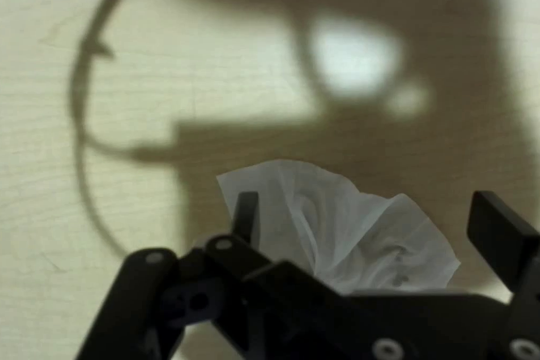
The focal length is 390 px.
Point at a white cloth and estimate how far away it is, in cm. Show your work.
Pixel: (361, 238)
Endpoints: (223, 195), (455, 270)
Span in pixels = sqrt((455 - 223)^2 + (270 - 195)^2) = 244 px
Actual span ≈ 16.0 cm
Depth = focal length * actual span / span in pixels = 390 * 16.0 / 244 = 25.6 cm
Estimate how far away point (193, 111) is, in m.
0.242
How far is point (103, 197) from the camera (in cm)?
26.0
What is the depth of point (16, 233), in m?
0.270
